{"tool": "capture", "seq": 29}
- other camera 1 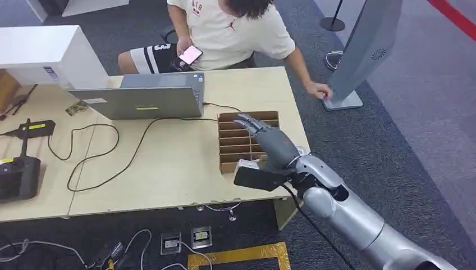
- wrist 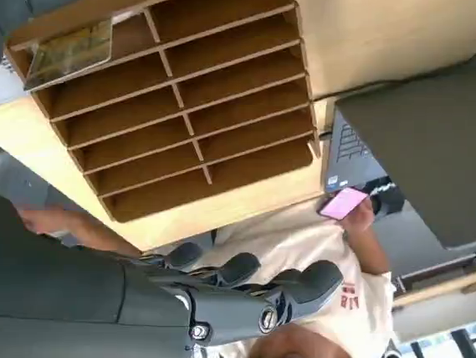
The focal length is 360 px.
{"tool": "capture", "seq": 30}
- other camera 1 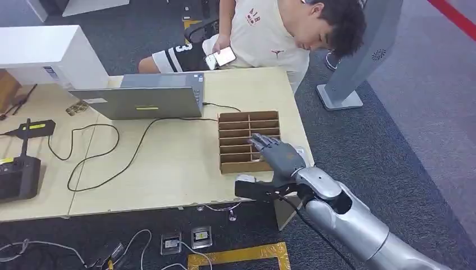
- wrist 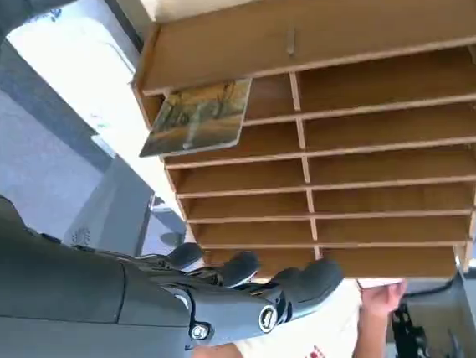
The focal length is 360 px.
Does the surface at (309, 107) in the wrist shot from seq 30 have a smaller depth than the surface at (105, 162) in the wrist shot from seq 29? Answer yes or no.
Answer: Yes
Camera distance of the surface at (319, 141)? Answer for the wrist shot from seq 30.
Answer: 23.1 cm
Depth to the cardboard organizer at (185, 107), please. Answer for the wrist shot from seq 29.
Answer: 28.6 cm
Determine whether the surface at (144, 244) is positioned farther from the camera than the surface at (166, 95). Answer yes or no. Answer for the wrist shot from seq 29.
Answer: Yes
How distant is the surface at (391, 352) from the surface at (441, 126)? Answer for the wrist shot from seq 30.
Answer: 200.2 cm
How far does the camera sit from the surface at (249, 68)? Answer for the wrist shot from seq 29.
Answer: 29.7 cm
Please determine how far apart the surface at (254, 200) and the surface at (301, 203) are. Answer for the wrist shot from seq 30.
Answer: 3.7 cm
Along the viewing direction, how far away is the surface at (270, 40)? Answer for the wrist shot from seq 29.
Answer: 27.4 cm
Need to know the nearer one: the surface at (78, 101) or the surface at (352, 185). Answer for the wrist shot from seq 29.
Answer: The surface at (78, 101)
